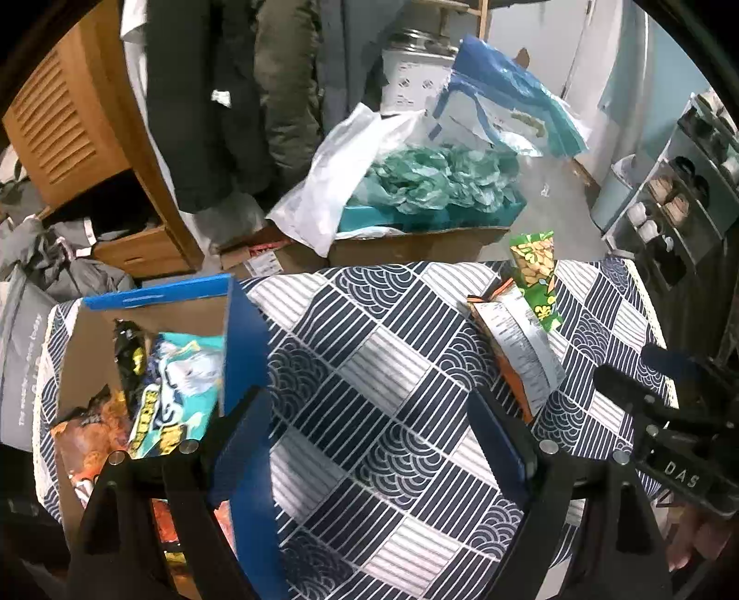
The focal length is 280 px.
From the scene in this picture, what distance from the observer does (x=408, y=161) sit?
1.214ft

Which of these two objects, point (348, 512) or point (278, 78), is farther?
point (278, 78)

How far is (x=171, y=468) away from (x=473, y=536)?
28.7 cm

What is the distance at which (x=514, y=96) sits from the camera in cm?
25.8

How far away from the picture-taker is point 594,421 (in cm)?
26.5

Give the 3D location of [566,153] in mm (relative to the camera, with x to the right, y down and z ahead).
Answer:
(283, -226, 284)

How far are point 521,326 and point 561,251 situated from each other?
858 mm

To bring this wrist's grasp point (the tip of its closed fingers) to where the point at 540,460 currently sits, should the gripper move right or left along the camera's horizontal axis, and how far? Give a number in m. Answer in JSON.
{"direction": "right", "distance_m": 0.052}

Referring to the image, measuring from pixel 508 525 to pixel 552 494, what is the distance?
0.847 feet

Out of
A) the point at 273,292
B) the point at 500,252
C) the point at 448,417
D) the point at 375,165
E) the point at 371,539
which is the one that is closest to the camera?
the point at 371,539

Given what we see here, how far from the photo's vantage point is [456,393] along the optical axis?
284 millimetres

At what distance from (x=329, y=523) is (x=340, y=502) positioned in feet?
0.080

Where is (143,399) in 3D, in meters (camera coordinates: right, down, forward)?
(-0.192, 0.076, 0.177)

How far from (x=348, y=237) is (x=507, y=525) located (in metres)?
0.442

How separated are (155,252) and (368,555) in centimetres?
84.5

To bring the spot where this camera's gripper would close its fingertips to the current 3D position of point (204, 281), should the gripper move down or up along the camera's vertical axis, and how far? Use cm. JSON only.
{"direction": "up", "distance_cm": 6.0}

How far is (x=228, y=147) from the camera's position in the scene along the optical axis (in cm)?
38.0

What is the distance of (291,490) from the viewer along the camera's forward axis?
223mm

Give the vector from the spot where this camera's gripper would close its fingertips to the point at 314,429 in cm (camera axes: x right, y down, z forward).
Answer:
(-5.0, 7.7, 11.7)

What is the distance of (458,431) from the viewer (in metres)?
0.266

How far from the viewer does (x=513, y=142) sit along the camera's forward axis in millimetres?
309

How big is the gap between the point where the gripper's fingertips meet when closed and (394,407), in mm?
154

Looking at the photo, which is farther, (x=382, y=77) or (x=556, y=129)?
(x=382, y=77)

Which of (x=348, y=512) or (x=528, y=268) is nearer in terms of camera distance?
(x=348, y=512)

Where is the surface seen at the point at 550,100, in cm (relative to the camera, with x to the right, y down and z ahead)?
(23.0, -26.6, 22.5)

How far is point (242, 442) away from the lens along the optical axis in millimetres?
82

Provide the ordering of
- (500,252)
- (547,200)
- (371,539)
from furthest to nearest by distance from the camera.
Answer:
1. (547,200)
2. (500,252)
3. (371,539)
